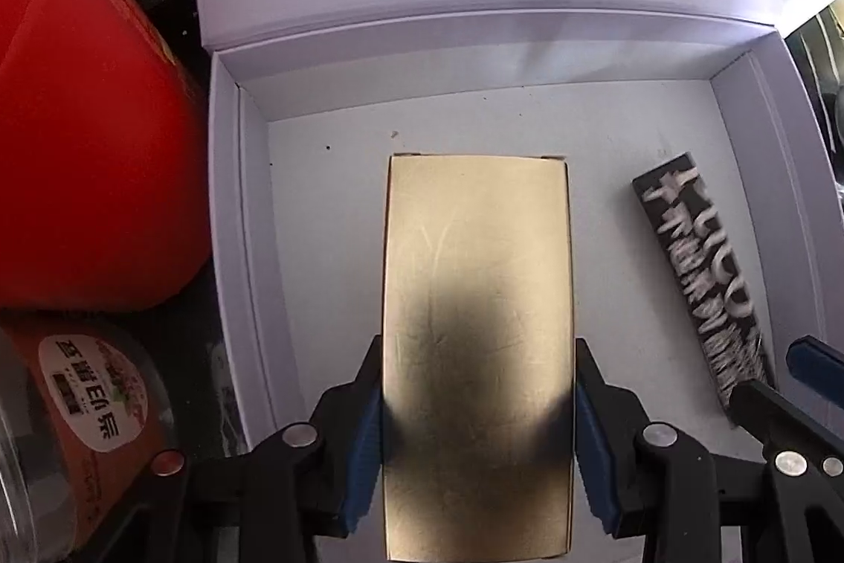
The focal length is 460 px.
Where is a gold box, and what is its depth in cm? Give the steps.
Pixel: (478, 342)
Endpoints: (382, 358), (573, 358)
Size in the image = 573 - 382 = 191 px
Real size ≈ 4.3 cm
Depth = focal length × real size / size in the image = 460 × 4.3 / 191 = 10.4 cm
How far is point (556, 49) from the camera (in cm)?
15.8
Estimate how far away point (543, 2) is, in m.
0.13
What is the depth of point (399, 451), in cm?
9.2
